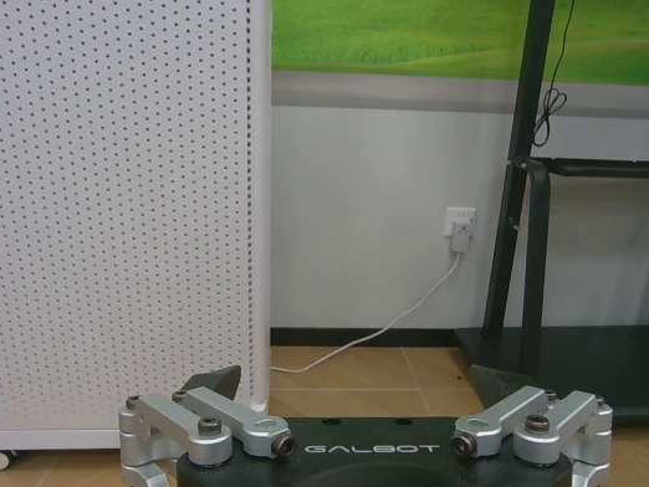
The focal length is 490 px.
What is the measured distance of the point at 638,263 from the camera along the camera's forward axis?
1.444 metres

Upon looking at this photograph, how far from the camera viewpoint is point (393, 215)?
4.492ft

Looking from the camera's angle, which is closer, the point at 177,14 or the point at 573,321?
the point at 177,14

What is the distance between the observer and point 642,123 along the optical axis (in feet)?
4.372

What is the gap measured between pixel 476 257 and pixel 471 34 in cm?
60.0

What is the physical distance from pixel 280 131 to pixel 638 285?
116.4cm

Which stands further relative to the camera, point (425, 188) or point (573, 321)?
point (573, 321)

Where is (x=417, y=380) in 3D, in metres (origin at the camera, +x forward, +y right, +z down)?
(1.294, 0.249, 0.369)

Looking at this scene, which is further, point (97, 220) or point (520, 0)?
point (520, 0)

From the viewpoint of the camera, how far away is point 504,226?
1.246 metres

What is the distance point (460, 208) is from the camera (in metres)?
1.370

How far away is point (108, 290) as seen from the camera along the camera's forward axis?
837 millimetres

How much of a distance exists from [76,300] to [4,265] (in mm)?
126

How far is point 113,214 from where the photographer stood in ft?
2.637

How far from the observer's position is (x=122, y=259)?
824 millimetres

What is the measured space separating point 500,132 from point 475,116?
83 mm

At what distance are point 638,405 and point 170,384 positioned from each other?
100.6 centimetres

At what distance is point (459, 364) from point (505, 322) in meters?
0.212

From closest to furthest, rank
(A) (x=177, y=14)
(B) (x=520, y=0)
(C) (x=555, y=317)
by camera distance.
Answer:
(A) (x=177, y=14)
(B) (x=520, y=0)
(C) (x=555, y=317)

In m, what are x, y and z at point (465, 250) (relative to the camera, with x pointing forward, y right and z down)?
(1.367, 0.397, 0.020)

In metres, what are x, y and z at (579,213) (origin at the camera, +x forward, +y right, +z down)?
(1.391, 0.734, -0.087)

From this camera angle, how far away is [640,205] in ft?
4.573

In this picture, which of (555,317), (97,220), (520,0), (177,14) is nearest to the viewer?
(177,14)
